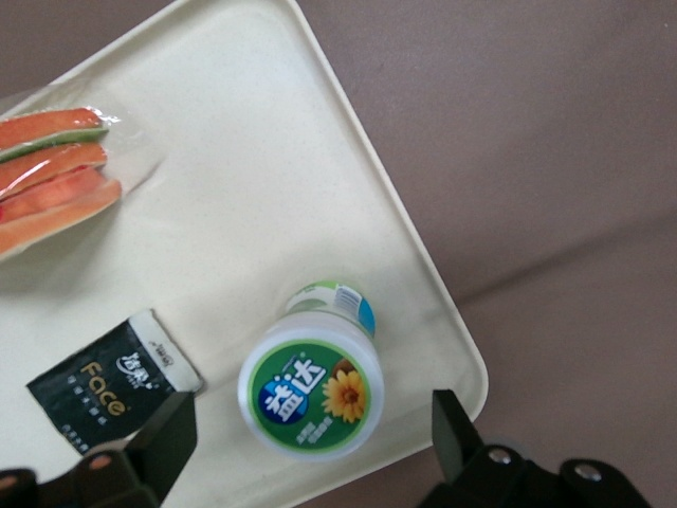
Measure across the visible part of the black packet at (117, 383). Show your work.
Actual size ≈ 7.4 cm
Opposite edges: (54, 425), (175, 345)
Size in the image = √((175 - 54)² + (425 - 345)²) = 145 px
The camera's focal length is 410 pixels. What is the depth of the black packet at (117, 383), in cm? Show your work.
Depth = focal length × actual size / size in the image = 410 × 7.4 / 145 = 20.9 cm
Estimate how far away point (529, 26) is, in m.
0.20
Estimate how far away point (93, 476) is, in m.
0.09
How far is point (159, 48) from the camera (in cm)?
20.9
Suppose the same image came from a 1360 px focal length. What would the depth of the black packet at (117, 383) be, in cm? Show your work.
Depth = focal length × actual size / size in the image = 1360 × 7.4 / 145 = 69.4 cm
